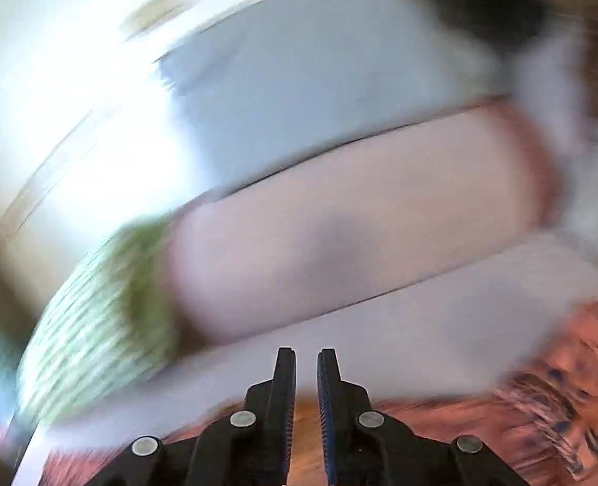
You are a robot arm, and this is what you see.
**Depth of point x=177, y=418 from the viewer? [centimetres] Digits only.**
43.0

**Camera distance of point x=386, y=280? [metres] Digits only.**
0.550

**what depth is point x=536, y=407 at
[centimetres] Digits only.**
21.7

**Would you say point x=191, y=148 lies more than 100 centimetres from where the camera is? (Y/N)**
N

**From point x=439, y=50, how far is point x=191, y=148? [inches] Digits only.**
21.5

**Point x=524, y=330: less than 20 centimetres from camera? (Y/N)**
N

